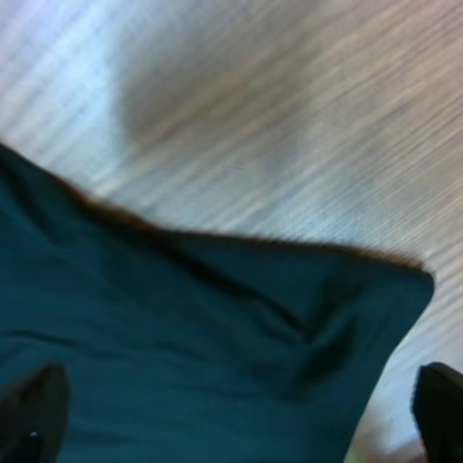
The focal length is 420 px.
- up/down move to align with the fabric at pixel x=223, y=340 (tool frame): Down by 11 centimeters.
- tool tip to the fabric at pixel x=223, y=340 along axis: 15 centimeters.
